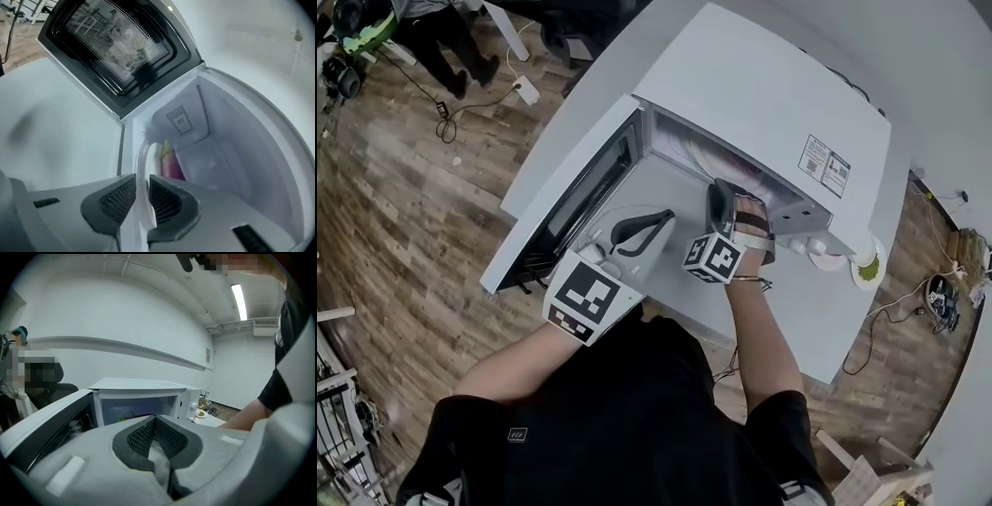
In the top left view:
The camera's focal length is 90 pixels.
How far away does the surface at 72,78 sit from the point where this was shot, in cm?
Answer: 13.9 centimetres.
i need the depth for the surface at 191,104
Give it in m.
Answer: 0.238 metres.
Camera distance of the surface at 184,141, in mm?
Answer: 368 millimetres.
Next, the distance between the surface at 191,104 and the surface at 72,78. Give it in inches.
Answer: 12.1 inches.
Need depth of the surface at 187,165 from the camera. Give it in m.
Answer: 0.333 metres.
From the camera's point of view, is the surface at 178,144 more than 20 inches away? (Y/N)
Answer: N.
